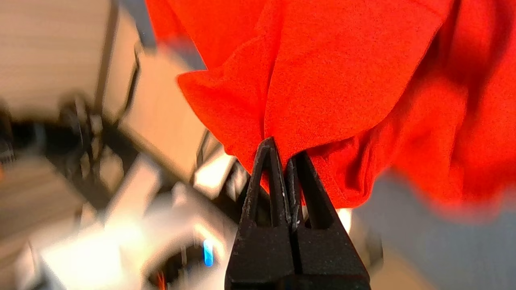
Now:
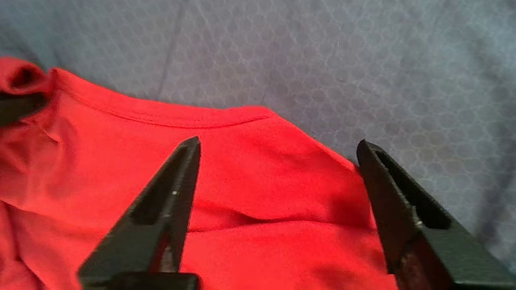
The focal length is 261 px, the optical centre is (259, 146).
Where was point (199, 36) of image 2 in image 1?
out of view
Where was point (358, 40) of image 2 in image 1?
out of view
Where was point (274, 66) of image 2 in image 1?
out of view
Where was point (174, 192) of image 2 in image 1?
on the gripper
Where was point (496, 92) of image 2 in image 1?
out of view
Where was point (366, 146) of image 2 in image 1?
on the gripper
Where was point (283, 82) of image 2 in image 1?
out of view
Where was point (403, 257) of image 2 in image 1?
on the gripper
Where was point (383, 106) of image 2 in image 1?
out of view
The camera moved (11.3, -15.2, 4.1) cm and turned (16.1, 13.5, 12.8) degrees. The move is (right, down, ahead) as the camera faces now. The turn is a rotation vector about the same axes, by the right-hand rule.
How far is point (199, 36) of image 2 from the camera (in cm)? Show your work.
In image 1: out of view, so can't triangulate
Estimated depth ≈ 14.6 cm
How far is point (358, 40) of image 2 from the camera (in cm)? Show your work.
In image 1: out of view, so can't triangulate
Estimated depth ≈ 12.7 cm
